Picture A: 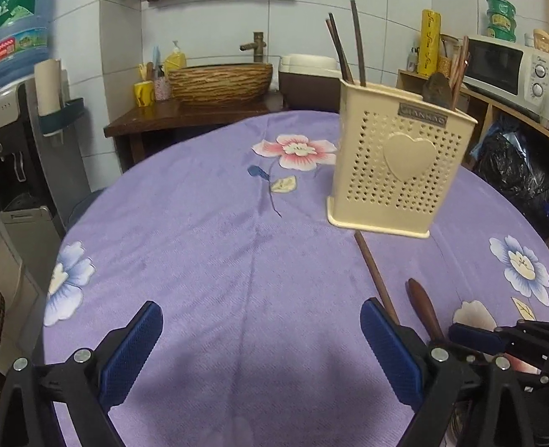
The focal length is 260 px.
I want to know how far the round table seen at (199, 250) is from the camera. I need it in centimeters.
around 24.2 cm
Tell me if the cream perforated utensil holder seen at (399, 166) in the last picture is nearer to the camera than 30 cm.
yes
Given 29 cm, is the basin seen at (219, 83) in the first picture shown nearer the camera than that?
no
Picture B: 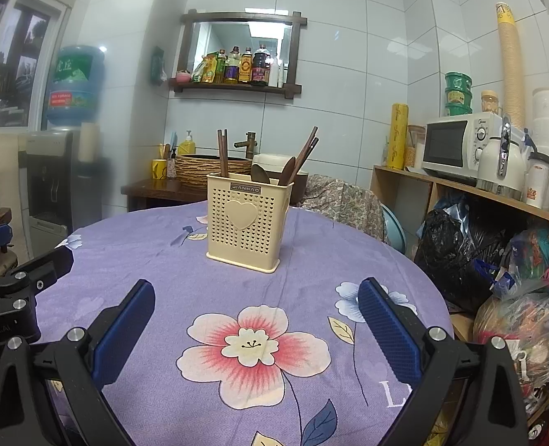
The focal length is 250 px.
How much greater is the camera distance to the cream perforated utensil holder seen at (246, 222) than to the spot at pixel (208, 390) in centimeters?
around 22.9 cm
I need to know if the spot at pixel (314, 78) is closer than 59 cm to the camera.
no
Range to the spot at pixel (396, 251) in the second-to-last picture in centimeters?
around 25.7 cm
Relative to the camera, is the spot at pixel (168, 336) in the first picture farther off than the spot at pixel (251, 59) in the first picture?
no
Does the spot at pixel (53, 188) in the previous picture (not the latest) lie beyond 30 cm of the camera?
yes
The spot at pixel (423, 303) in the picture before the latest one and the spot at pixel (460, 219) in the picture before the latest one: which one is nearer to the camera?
the spot at pixel (423, 303) in the picture before the latest one
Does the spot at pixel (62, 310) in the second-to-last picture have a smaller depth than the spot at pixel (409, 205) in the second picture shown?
yes
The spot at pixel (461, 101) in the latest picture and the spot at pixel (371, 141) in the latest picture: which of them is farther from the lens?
the spot at pixel (371, 141) in the latest picture
